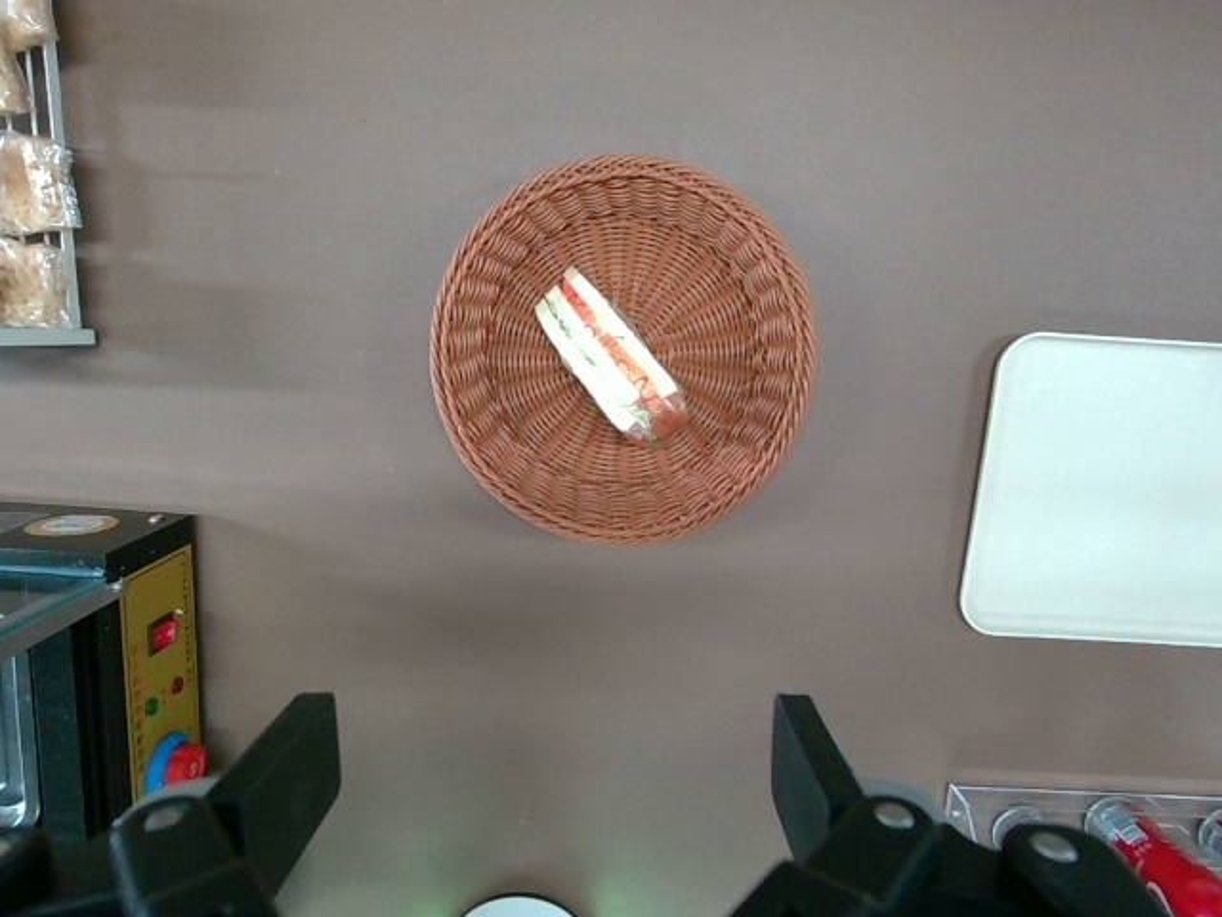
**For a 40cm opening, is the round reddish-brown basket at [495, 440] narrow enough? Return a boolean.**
True

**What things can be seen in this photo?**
A woven basket, wrapped sandwich, pale tray, rack of wrapped food, black and yellow appliance, clear container with cans, part of a white round object, and black gripper fingers.

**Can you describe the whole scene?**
A round woven basket holding a wrapped sandwich sits on a plain grey-brown surface, with a pale tray to its right. On the left are a rack of clear-wrapped food and a black and yellow appliance with a red switch and a red and blue knob. Black gripper fingers reach in from the bottom, and red cans lie in a clear container at the lower right.

